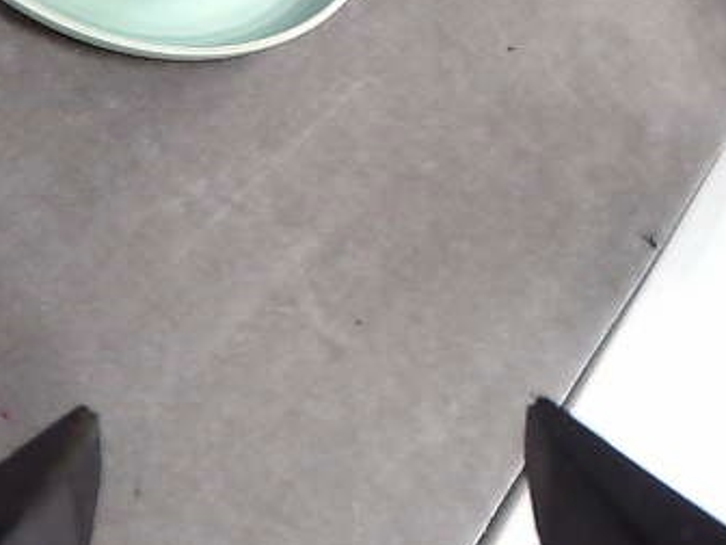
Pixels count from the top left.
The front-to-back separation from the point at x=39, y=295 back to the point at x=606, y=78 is 14.8 centimeters.
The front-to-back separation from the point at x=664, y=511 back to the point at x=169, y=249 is 24.6 centimeters.
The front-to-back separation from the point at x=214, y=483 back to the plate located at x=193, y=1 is 5.7 centimeters.
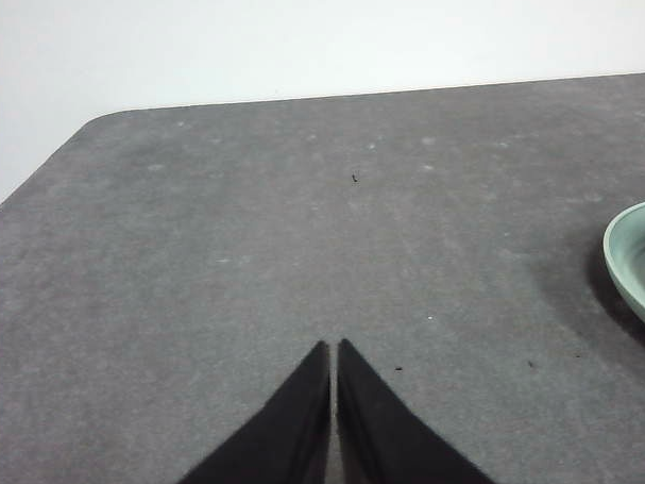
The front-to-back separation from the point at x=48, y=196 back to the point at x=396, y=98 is 19.7 centimeters.
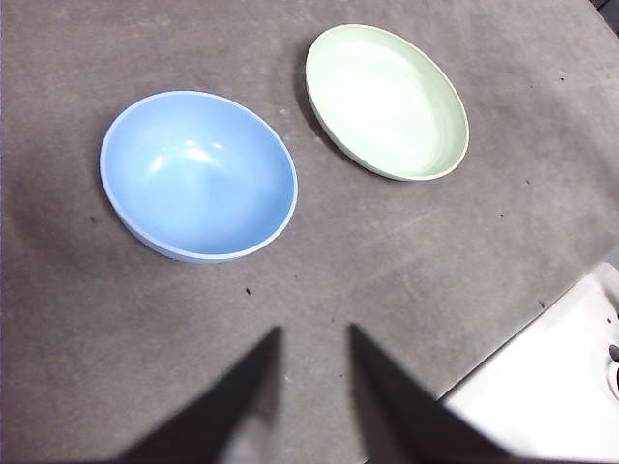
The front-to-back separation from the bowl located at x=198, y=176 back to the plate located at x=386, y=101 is 14.0 centimeters.
